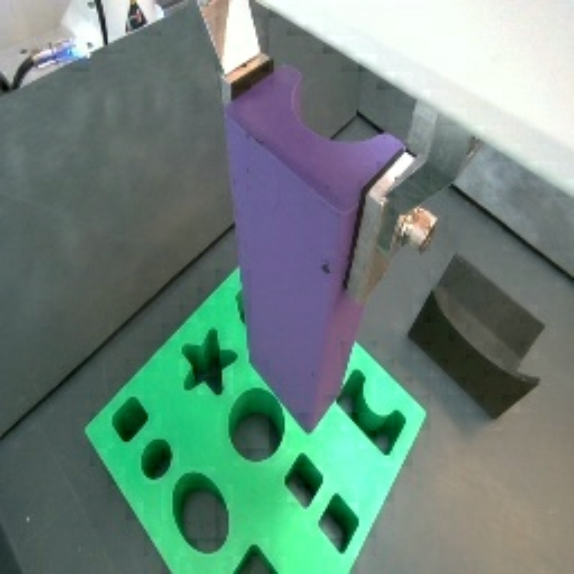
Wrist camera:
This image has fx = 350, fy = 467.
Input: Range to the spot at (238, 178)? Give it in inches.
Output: approximately 5.8 inches
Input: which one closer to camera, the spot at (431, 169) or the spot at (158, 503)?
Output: the spot at (431, 169)
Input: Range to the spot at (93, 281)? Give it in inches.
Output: approximately 15.1 inches
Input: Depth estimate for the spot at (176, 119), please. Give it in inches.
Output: approximately 16.6 inches
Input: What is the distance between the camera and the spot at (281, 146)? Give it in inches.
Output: approximately 4.9 inches
